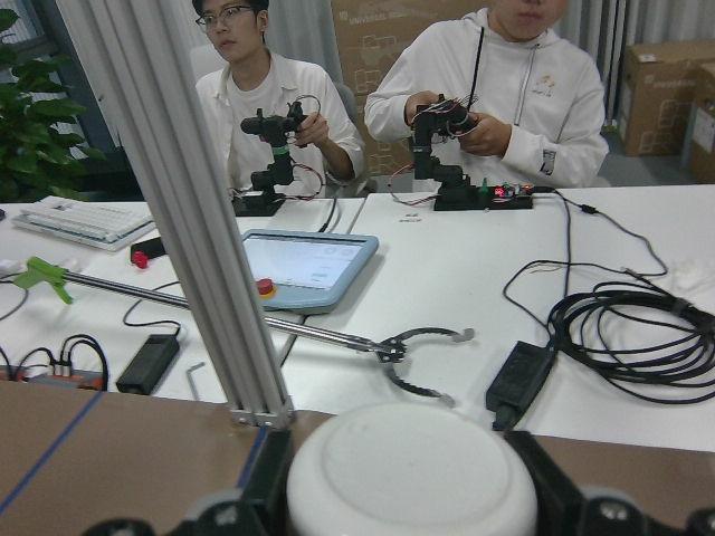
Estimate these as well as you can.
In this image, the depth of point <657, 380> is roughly 0.627 meters.
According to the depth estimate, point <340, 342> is 0.734 meters from the camera.
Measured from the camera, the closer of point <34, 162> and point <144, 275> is point <144, 275>.
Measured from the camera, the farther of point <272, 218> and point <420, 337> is point <272, 218>.
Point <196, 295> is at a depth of 0.471 meters.
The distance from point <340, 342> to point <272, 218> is 0.480 meters.
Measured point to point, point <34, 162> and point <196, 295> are 2.403 meters apart.
